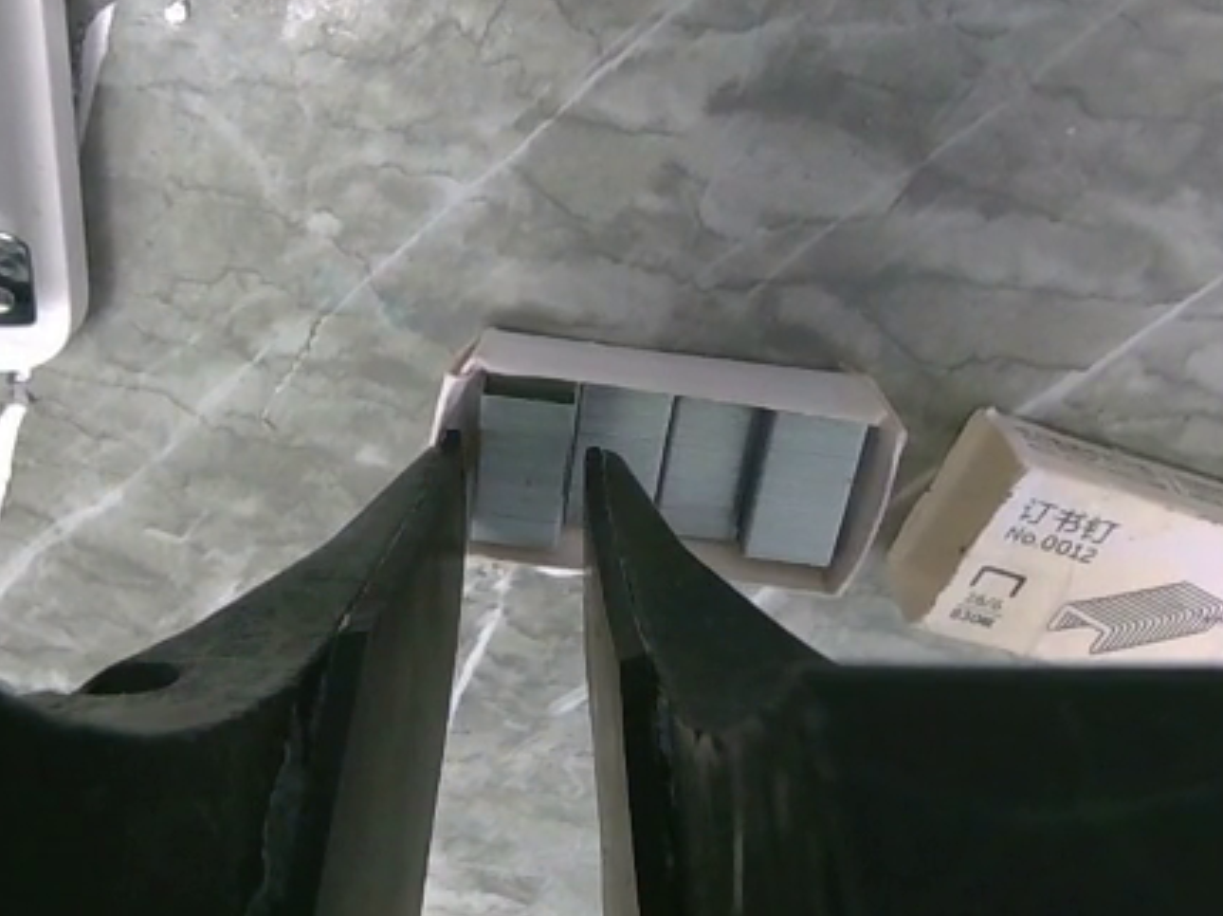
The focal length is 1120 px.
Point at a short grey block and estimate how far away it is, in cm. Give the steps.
Location: (800, 490)
Edge pixels: (755, 478), (849, 500)
Apparent size = sqrt((849 - 755)**2 + (500 - 478)**2) = 97 px
Physical size ~ 1.3 cm
Distance from the camera = focal length * physical size / apparent size = 1120 * 1.3 / 97 = 15.0 cm
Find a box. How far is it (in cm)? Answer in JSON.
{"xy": [1053, 547], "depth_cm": 14.8}
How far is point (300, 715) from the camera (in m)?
0.073
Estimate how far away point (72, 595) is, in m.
0.183
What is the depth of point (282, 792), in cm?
6.9
